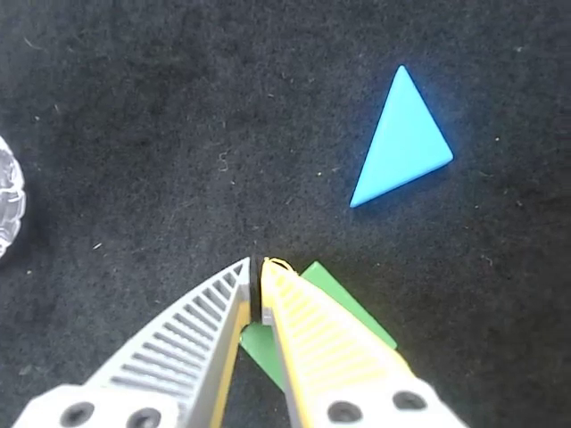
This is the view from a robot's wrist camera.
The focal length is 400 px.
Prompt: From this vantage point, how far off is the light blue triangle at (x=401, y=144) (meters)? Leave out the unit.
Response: 0.124

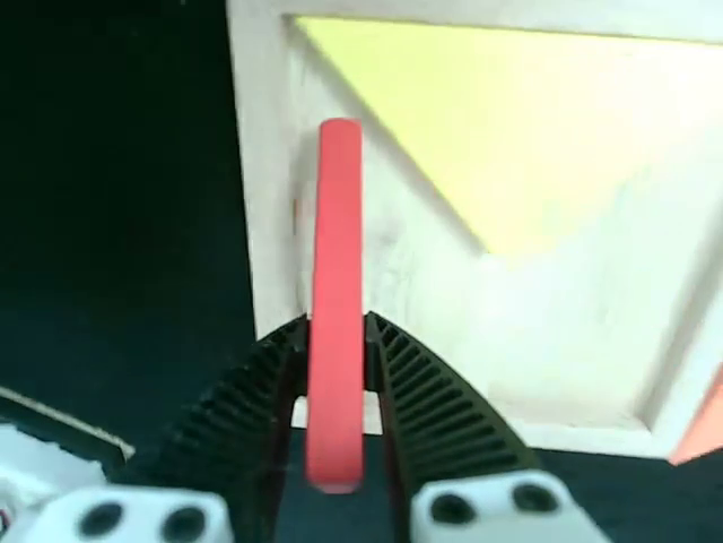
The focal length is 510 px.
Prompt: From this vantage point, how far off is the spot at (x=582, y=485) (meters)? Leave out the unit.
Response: 0.174

